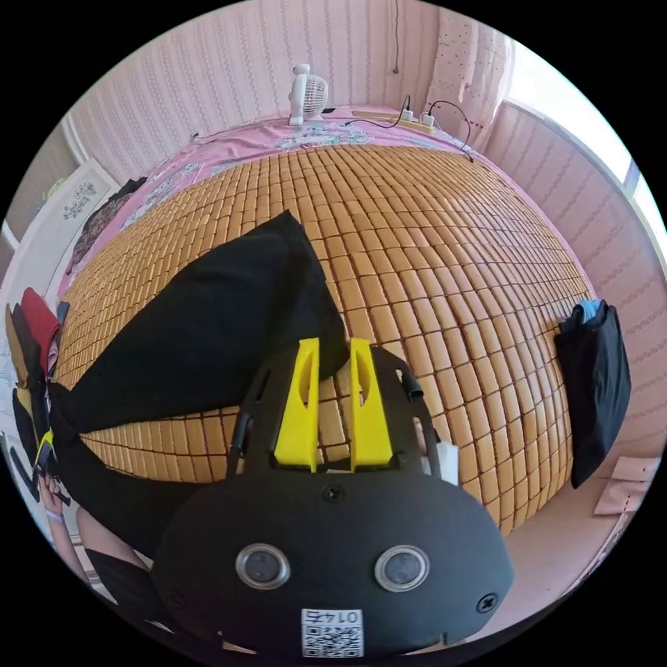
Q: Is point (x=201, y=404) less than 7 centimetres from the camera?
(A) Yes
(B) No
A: B
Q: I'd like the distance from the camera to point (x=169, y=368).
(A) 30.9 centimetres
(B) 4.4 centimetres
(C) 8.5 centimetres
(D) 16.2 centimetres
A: D
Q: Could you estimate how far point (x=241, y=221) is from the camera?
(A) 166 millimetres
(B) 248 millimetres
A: B
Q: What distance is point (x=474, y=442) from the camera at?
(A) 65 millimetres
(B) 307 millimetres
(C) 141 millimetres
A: C
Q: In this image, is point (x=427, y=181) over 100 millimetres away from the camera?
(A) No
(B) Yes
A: B
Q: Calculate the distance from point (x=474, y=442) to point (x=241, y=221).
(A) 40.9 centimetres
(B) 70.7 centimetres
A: A
